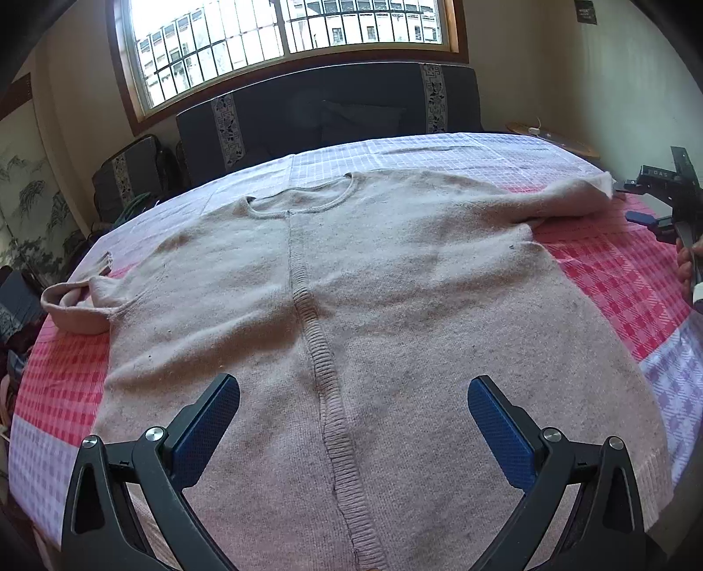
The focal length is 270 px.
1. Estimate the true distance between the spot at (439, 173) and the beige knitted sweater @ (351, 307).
26.4 centimeters
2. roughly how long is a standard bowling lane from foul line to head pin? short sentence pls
It's about 18.3 metres, or 60 feet.
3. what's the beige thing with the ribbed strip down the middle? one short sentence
It's a knitted sweater or cardigan laid out flat.
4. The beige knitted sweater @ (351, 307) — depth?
19.4 centimeters
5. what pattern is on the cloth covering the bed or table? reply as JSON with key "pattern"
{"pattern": "checked"}
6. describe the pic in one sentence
A beige knit garment is spread out on a pink, white and lilac cloth, with two gripper jaws in the foreground and a dark sofa under a barred window behind.
